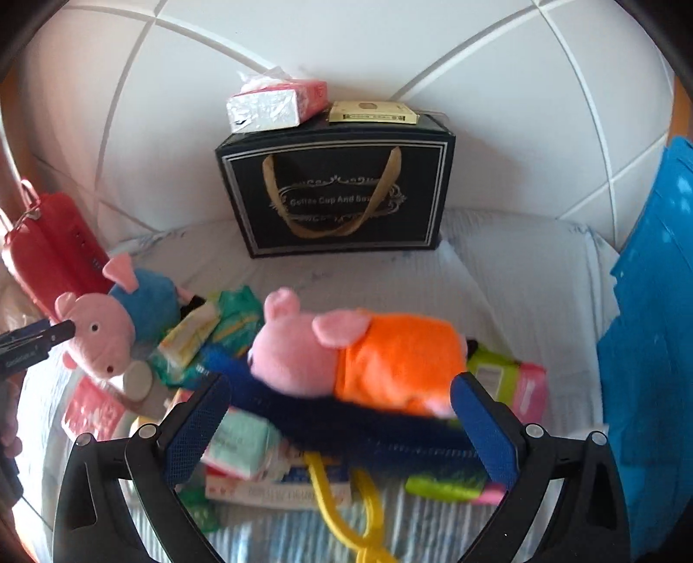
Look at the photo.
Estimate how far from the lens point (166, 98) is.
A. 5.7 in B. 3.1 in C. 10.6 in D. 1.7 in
C
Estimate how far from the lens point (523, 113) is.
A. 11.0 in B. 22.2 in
A
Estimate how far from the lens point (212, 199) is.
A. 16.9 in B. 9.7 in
A
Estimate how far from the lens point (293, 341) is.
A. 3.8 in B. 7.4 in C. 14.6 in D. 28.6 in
B
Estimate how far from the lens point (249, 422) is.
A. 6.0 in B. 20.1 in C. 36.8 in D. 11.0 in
A
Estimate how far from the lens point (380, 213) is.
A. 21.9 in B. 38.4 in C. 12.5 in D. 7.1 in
C
